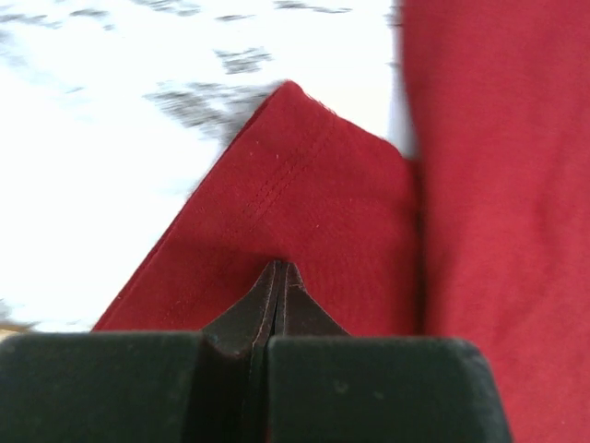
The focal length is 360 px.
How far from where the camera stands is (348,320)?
16.8 centimetres

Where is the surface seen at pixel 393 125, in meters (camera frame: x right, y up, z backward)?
(0.038, 0.040, -0.145)

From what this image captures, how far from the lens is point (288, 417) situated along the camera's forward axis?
2.9 centimetres

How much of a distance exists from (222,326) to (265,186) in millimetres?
66

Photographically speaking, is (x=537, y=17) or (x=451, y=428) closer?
(x=451, y=428)

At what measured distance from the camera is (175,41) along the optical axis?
0.119 metres

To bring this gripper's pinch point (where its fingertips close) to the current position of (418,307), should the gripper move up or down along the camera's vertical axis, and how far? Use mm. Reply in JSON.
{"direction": "down", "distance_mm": 22}

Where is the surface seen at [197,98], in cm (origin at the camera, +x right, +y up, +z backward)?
(-3.5, 4.5, -12.6)

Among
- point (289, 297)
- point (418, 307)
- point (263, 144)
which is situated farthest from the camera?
point (418, 307)

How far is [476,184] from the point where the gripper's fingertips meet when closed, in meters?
0.094

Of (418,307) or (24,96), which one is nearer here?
(24,96)

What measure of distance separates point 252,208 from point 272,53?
56mm

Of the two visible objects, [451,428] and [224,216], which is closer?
[451,428]

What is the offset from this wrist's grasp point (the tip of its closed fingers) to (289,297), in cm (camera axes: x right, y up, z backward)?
(0.4, -0.2, 4.5)

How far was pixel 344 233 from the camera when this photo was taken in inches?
6.02

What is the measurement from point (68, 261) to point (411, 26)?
15.5 centimetres

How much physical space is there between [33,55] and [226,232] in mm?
83

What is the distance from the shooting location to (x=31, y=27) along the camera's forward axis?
10.9cm

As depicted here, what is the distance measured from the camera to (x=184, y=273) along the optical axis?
0.142 meters

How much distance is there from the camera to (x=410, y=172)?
0.501 feet

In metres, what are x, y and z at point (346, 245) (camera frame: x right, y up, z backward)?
(0.021, -0.008, -0.155)

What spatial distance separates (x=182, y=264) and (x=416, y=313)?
0.377 feet

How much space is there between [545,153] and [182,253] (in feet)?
0.547

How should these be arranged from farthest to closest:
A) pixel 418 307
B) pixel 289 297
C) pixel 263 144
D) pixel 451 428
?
pixel 418 307 → pixel 263 144 → pixel 289 297 → pixel 451 428

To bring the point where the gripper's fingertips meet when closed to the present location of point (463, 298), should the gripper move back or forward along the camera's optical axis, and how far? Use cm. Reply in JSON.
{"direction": "forward", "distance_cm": 3.0}

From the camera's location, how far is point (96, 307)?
0.463 feet

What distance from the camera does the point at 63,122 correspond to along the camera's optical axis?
0.390 feet
